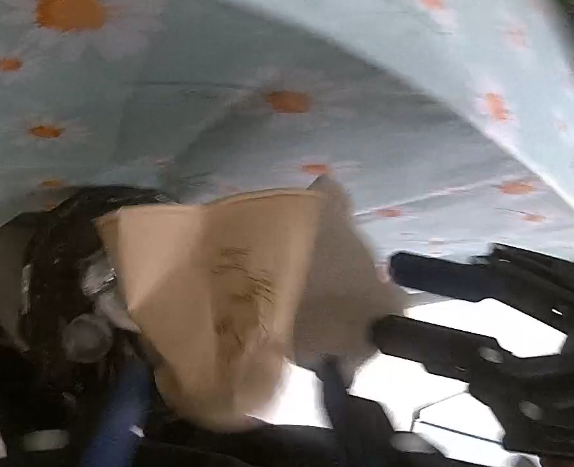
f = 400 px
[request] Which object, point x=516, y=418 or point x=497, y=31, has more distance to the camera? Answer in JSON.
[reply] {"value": "point x=497, y=31"}
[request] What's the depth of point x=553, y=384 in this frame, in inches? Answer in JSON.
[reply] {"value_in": 4.4}
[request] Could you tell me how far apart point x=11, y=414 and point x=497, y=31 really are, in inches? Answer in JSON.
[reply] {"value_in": 29.4}
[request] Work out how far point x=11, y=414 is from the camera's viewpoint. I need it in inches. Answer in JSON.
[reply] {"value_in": 18.0}
